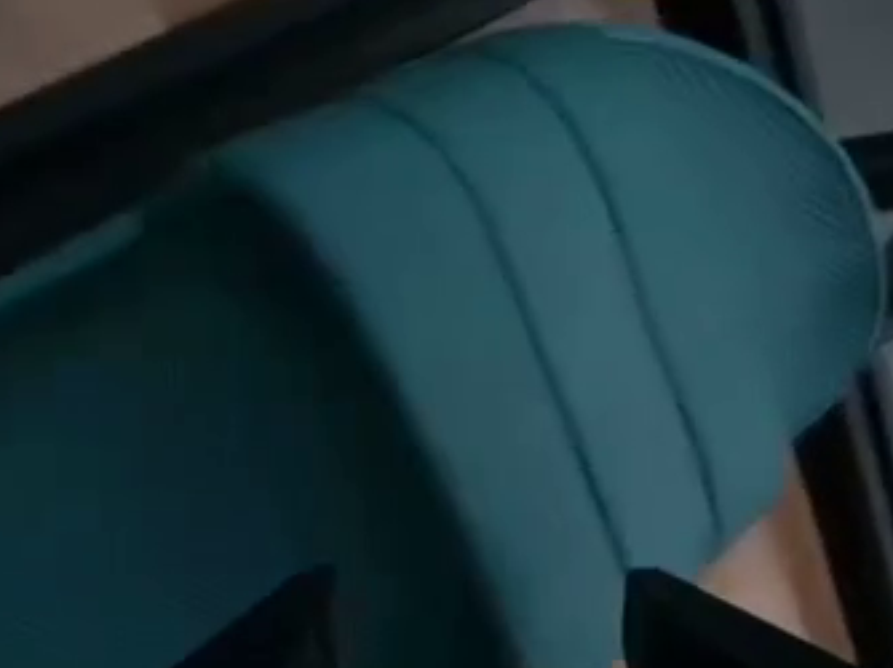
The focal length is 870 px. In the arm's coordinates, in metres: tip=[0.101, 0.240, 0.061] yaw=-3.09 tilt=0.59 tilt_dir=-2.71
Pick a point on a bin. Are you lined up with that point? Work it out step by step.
Bin: pixel (479, 658)
Going straight down, the gripper lands at: (434, 593)
Offset right in the image: about 0.006 m
Offset up in the image: about -0.010 m
Image right, in the arm's axes = (cos(yaw), sin(yaw)) = (cos(-3.09), sin(-3.09)) = (-0.999, -0.052)
Image up, in the arm's axes = (-sin(yaw), cos(yaw)) = (0.052, -0.999)
Move = offset right * image right + offset up * image up = 0.006 * (-0.999, -0.052) + (-0.010) * (0.052, -0.999) = (-0.007, 0.010) m
Goal = tip + move = (0.101, 0.240) + (-0.007, 0.010) = (0.094, 0.250) m
Length of the move = sqrt((-0.007)^2 + 0.010^2) = 0.012 m
Lined up (within 0.02 m)? 0.012 < 0.02, so yes
